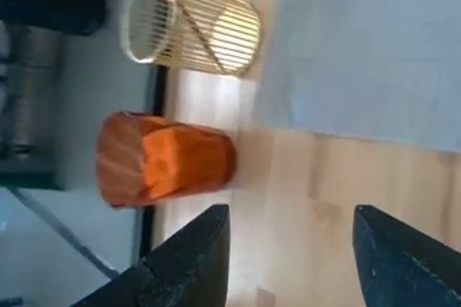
Operator: Forward distance along the gripper's pointing direction, fingertips to the orange bin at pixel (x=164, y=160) (centimetres)? Leave out the unit.
Robot: 26
Operator: Tell me whether the orange bin is left or right of the end effector.
Robot: left
